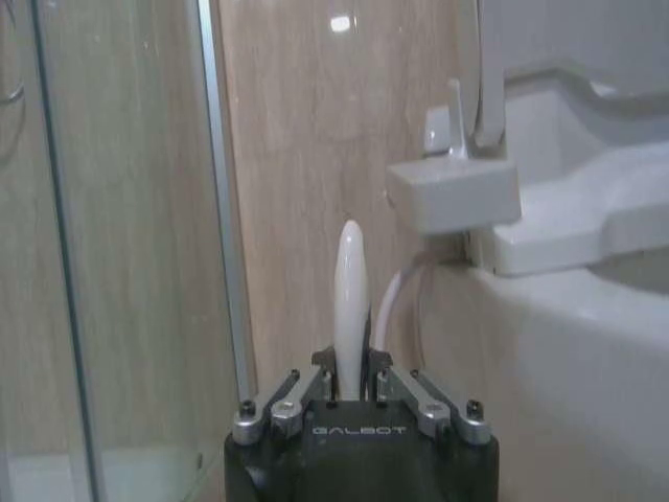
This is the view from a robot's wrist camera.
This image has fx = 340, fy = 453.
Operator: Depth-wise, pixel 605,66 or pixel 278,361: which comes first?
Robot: pixel 605,66
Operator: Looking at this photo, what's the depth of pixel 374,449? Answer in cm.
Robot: 11.2
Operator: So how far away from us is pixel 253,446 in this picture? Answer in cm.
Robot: 11.7
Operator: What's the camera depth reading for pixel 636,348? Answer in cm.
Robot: 18.0
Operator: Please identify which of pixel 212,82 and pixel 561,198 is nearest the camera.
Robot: pixel 561,198
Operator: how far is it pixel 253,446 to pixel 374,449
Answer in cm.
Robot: 4.1
